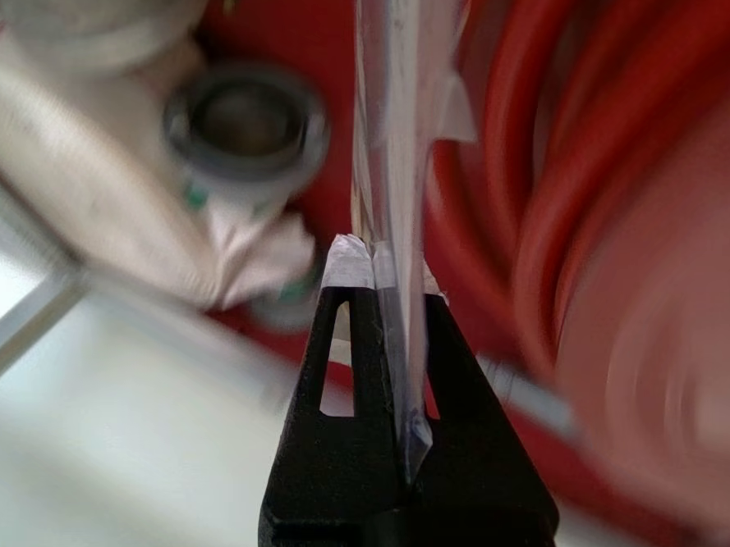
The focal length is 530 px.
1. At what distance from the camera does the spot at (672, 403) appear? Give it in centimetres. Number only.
19.3
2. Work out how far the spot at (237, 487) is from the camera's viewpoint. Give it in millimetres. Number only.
466
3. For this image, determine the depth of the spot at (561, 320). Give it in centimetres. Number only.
20.3
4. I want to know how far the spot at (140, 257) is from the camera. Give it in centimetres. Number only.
46.3
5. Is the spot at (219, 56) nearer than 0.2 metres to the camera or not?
no
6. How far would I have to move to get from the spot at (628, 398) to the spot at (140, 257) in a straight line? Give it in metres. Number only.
0.399
